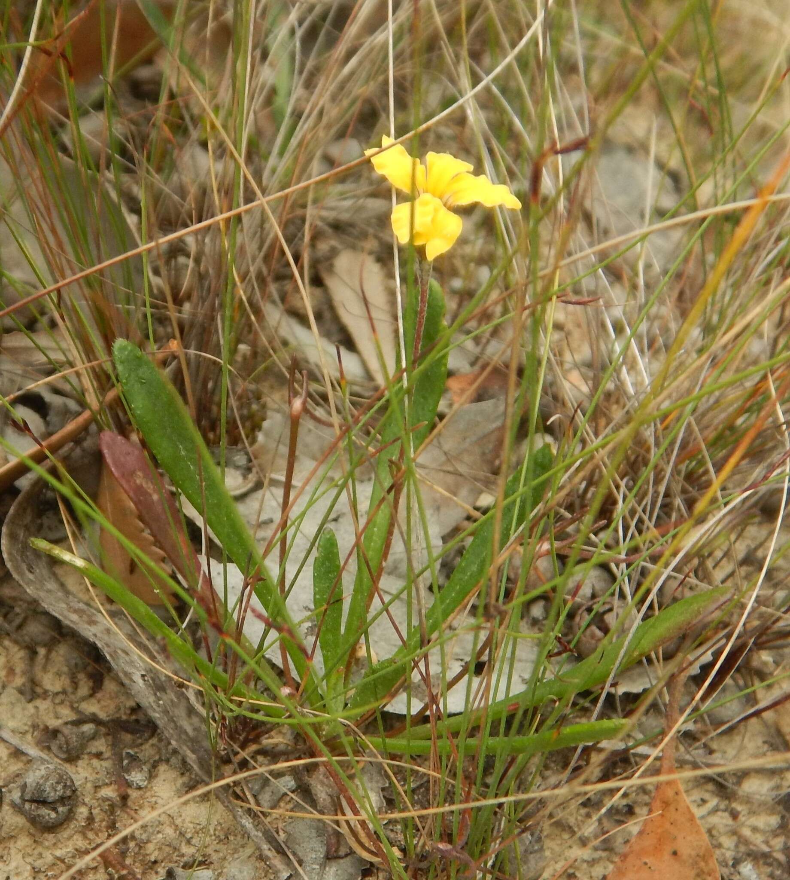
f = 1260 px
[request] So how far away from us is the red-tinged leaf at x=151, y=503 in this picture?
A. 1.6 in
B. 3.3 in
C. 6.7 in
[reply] C
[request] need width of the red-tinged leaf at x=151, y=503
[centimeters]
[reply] 0.5 cm
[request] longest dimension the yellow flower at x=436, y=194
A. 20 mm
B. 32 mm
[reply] A
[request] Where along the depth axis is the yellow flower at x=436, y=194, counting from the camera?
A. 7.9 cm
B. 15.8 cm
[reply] B
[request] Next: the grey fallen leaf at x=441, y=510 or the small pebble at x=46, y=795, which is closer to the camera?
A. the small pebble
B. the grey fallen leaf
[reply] A
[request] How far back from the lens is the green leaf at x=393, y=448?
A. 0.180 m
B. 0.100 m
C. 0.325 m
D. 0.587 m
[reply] A
